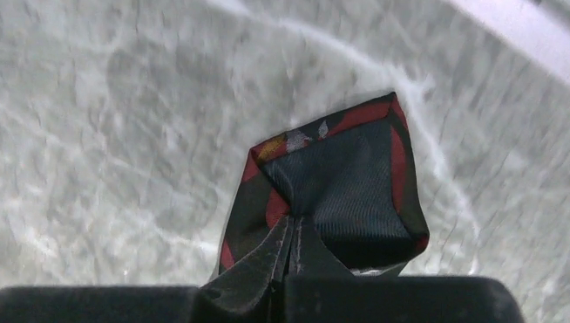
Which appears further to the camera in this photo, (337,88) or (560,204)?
(560,204)

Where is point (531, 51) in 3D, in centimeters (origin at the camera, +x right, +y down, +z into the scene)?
(10.3, -4.6, 15.2)

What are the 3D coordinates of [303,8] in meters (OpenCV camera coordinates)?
(0.006, -0.051, 0.128)

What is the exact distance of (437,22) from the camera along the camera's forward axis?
132 millimetres

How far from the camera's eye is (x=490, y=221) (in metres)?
0.160

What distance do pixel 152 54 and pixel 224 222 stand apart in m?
0.067

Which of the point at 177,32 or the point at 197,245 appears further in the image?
the point at 197,245

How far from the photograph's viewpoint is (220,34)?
0.130 m

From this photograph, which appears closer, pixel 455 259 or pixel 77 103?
pixel 77 103

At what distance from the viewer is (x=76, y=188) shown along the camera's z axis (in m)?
0.144

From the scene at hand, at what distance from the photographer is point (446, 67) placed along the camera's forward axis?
0.451ft

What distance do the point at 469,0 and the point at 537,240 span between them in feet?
0.364

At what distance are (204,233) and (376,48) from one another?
9.7 centimetres

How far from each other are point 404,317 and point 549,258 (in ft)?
0.605

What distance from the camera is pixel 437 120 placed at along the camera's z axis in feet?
0.472

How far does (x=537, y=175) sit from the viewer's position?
0.506 ft

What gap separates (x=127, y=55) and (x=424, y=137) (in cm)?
11.1

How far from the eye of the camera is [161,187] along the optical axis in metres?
0.146

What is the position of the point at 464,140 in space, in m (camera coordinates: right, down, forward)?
(0.072, -0.008, 0.147)

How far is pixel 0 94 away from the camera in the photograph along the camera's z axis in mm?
132

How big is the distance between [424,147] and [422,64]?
0.033 meters
